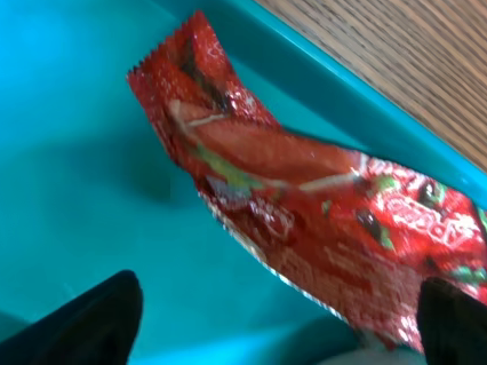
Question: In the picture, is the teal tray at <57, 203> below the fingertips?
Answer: No.

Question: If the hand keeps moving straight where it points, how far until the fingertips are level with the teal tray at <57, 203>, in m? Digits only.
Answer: 0.027

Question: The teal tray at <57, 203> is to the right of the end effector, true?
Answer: No.

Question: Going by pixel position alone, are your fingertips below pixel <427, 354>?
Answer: No.

